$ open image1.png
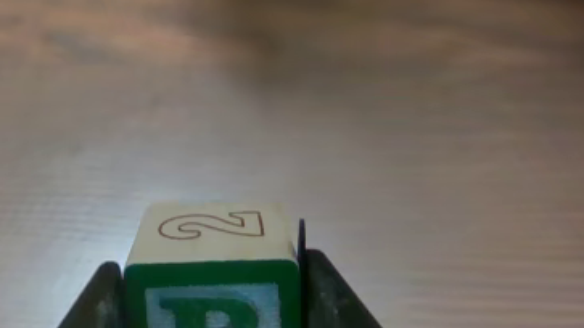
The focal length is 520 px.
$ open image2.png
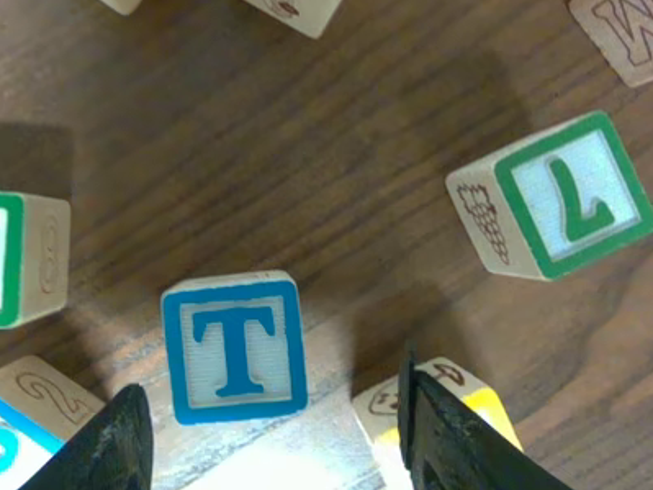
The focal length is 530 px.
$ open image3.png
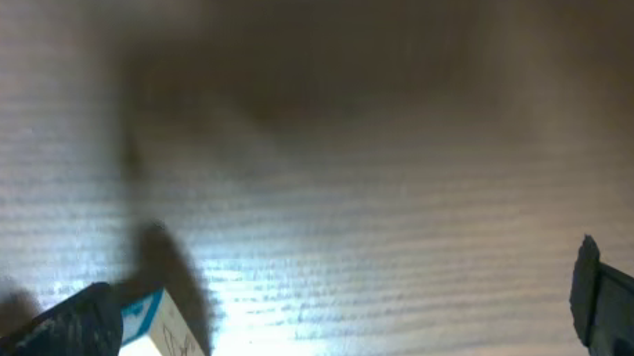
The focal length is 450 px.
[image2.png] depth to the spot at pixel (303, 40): 0.15m
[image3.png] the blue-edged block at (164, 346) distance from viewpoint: 0.12m
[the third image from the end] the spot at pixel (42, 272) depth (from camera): 0.21m
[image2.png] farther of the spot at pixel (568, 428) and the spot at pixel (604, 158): the spot at pixel (568, 428)
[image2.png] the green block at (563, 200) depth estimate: 0.12m
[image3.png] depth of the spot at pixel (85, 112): 0.13m
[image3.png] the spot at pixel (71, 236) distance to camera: 0.13m
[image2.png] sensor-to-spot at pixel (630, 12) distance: 0.14m
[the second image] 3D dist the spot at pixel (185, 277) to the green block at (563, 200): 0.09m
